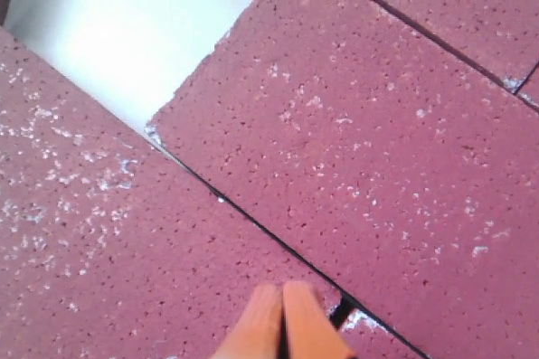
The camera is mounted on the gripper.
### Check the distance from my fingertips to the brick at (411,178).
[A] 12 inches
[B] 7 inches
[C] 19 inches
[D] 4 inches
[D] 4 inches

